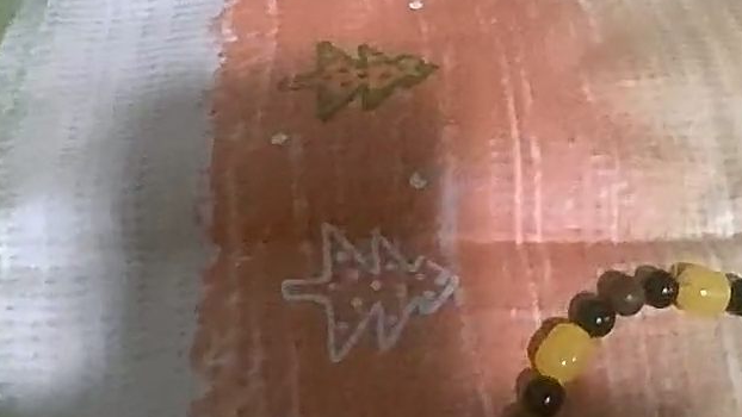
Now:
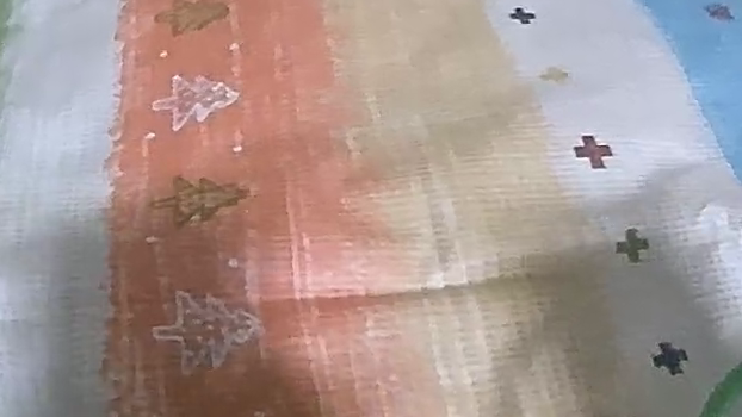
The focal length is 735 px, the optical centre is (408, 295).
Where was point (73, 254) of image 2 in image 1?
[153, 162]
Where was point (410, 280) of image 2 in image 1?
[688, 222]
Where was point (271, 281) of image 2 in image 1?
[478, 212]
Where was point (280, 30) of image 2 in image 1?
out of view
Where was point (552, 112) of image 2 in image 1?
out of view
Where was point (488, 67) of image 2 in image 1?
out of view
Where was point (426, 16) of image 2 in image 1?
out of view
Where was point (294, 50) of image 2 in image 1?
out of view
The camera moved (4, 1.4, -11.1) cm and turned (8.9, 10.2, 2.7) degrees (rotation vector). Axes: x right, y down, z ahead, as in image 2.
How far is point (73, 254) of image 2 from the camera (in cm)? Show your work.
Same point in image 1: (153, 162)
Lens distortion: too large to triangulate
Depth: about 28.9 cm
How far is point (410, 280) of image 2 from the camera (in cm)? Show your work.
Same point in image 1: (688, 222)
Lens distortion: too large to triangulate
Depth: about 30.5 cm
